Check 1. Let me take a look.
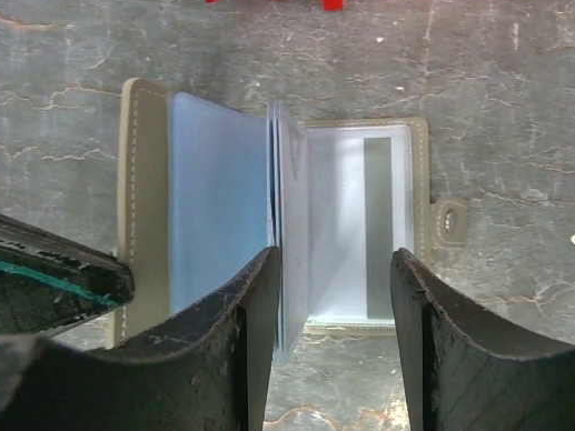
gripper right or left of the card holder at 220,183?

right

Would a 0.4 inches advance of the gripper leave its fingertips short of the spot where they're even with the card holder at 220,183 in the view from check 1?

yep

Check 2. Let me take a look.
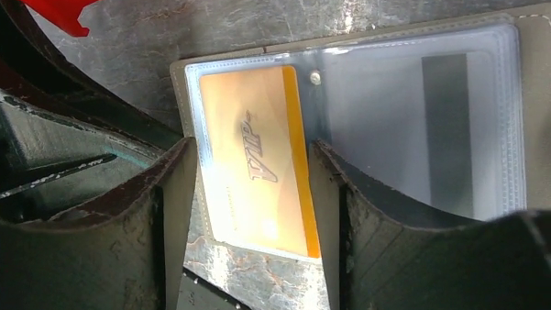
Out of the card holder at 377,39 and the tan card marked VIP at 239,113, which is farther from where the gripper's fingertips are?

the card holder

